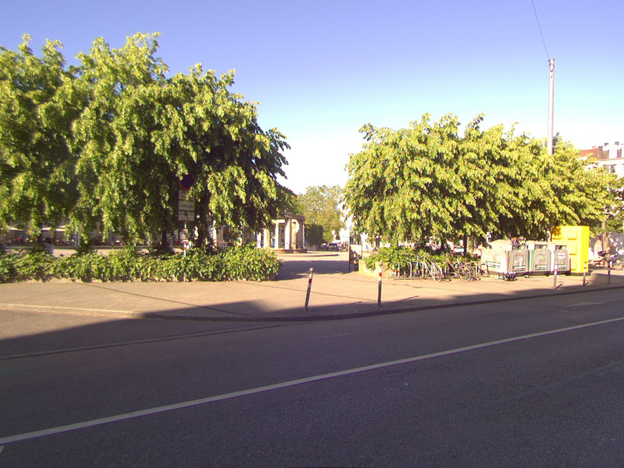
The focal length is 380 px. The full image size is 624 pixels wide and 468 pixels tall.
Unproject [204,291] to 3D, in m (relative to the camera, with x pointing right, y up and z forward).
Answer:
(-2.99, -1.54, 10.81)

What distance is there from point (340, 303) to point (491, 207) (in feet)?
38.1

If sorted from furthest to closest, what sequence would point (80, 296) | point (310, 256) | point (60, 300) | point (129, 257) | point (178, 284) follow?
point (310, 256), point (129, 257), point (178, 284), point (80, 296), point (60, 300)

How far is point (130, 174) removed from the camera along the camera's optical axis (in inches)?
478

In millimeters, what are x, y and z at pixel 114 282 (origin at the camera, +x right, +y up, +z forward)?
(-6278, -1470, 12478)

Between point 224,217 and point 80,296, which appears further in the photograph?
point 224,217

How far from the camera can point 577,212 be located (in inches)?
801

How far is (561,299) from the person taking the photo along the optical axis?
10.6 metres

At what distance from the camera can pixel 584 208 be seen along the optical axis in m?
19.6

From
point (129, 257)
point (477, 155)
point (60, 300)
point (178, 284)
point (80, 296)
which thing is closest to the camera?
point (60, 300)

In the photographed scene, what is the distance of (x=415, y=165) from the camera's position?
49.3ft

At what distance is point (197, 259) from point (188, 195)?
2.21 meters

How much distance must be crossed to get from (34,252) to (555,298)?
16035 mm

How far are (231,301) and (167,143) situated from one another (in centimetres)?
638

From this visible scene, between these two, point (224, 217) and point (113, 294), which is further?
point (224, 217)

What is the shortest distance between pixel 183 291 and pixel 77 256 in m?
4.96

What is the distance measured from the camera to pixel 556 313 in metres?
8.13

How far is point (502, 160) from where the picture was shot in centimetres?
1760

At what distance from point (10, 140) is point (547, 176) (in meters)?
22.2

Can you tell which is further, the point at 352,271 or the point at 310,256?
the point at 310,256

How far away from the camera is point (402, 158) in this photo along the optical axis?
16.2 m

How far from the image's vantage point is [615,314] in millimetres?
7984

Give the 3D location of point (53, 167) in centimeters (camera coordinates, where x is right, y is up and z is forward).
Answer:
(-776, 193, 1189)
